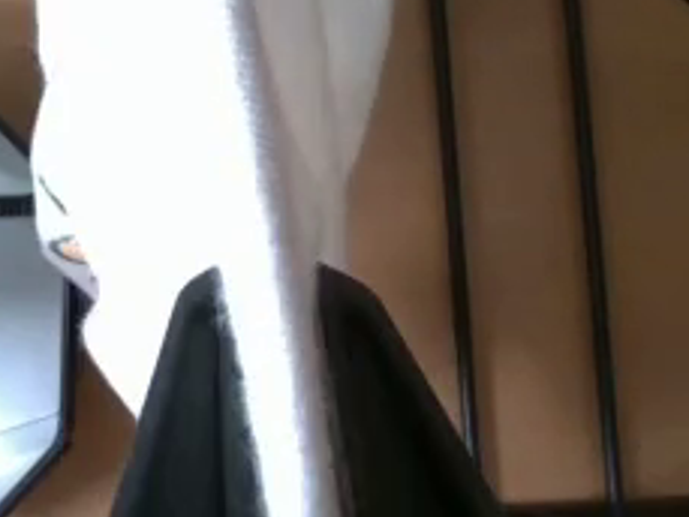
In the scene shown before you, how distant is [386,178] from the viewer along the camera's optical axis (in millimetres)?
1170

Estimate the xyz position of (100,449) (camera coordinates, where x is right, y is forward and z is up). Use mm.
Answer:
(-283, 1097, -222)

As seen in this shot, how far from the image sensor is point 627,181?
1.173 metres

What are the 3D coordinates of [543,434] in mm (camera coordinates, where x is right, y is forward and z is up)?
(222, 1138, -202)

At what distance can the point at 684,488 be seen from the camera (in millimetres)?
1136

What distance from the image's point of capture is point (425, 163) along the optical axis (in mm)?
1169

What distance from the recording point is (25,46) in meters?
1.174

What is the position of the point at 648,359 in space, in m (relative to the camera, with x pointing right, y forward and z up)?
(0.338, 1.151, -0.116)

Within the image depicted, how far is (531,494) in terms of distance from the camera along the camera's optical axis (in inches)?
44.45

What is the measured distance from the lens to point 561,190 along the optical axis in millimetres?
1172

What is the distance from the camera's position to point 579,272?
3.818ft

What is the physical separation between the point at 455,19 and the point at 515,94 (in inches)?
4.41

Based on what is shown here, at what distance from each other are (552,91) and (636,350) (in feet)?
1.022

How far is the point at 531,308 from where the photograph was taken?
1.153 m
